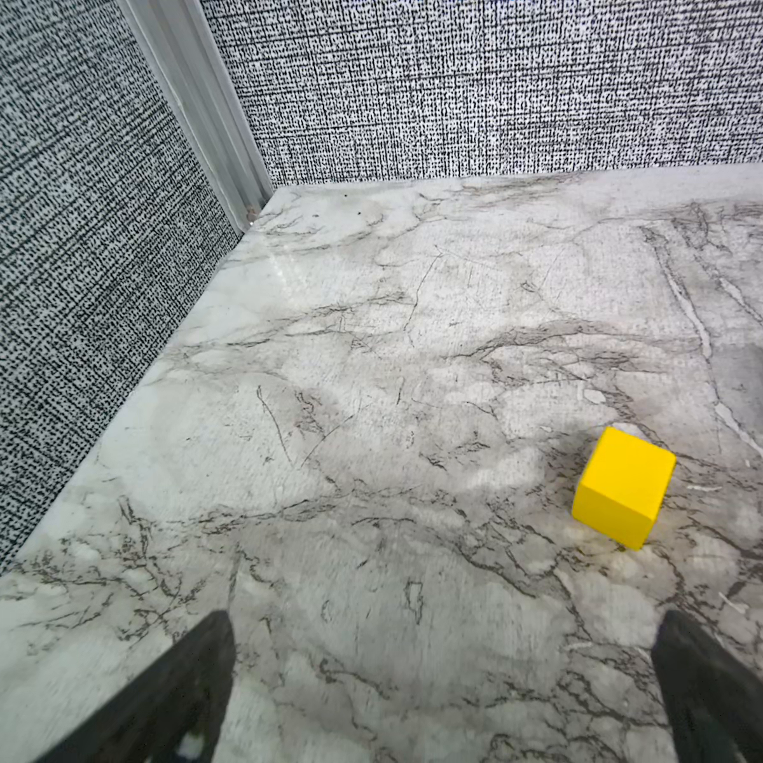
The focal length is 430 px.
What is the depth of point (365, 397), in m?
0.241
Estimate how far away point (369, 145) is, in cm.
40.1
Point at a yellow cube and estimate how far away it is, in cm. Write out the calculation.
Position in the image: (628, 472)
Endpoints: (602, 532), (643, 441)
Span in pixels = √((643 - 602)² + (532 - 441)²) = 100 px
Actual span ≈ 3.9 cm
Depth = focal length × actual span / span in pixels = 430 × 3.9 / 100 = 16.8 cm
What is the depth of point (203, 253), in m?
0.395
